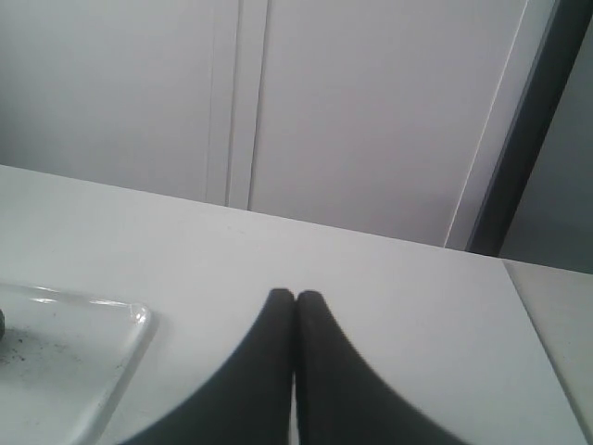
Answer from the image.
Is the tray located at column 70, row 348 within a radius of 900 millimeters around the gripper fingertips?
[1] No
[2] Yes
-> [2]
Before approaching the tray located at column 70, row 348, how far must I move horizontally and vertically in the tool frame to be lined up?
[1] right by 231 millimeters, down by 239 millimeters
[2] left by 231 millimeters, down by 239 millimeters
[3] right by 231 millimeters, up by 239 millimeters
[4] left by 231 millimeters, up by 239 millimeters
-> [2]
